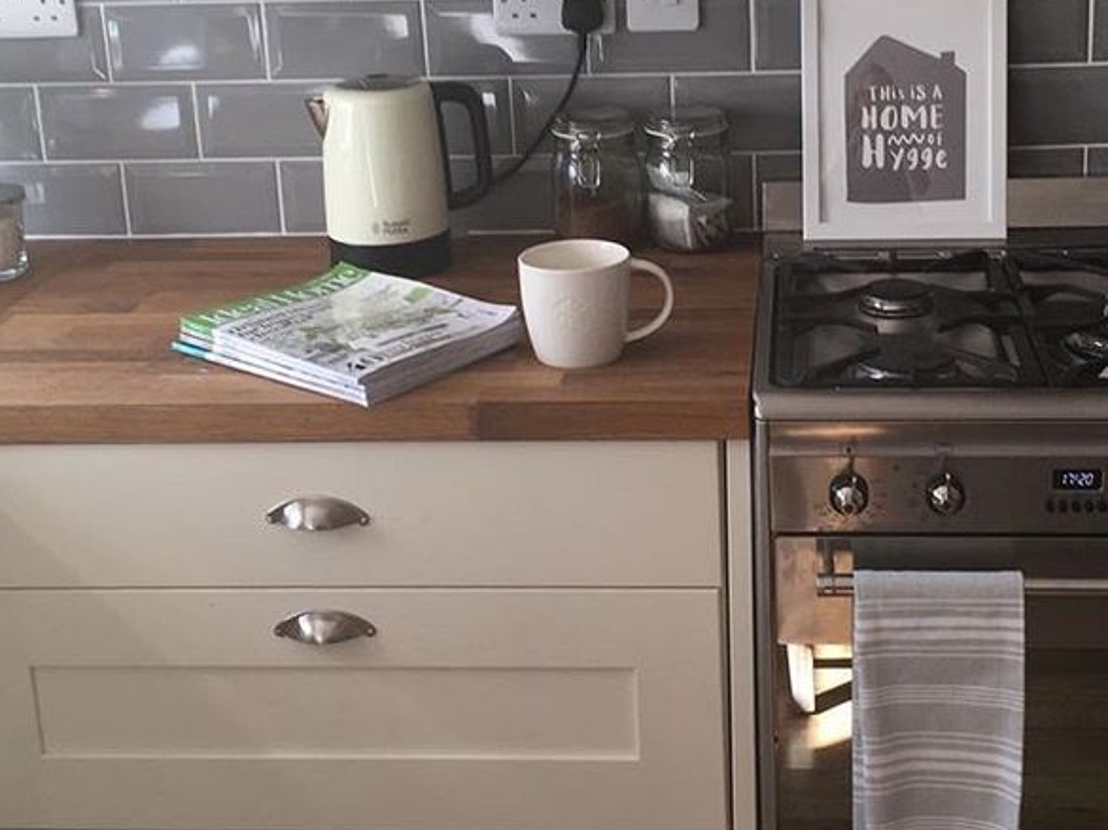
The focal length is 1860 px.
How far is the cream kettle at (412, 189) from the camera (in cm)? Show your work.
Edge pixels: (403, 77), (403, 276)
Physical span ≈ 22.7 cm
Apparent span = 276 − 77 = 199 px
Distance from the camera = focal length × physical span / apparent span = 1860 × 22.7 / 199 = 212.2 cm
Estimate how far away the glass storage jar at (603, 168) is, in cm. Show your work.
Edge pixels: (596, 107), (600, 239)
Physical span ≈ 15.8 cm
Apparent span = √((600 − 596)² + (239 − 107)²) = 132 px
Distance from the camera = focal length × physical span / apparent span = 1860 × 15.8 / 132 = 222.6 cm
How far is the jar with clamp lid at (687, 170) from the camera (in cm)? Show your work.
Edge pixels: (685, 107), (690, 252)
Physical span ≈ 17.3 cm
Apparent span = √((690 − 685)² + (252 − 107)²) = 145 px
Distance from the camera = focal length × physical span / apparent span = 1860 × 17.3 / 145 = 221.9 cm
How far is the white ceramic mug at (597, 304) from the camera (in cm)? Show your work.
Edge pixels: (519, 302), (674, 302)
Physical span ≈ 15.1 cm
Apparent span = 674 − 519 = 155 px
Distance from the camera = focal length × physical span / apparent span = 1860 × 15.1 / 155 = 181.2 cm
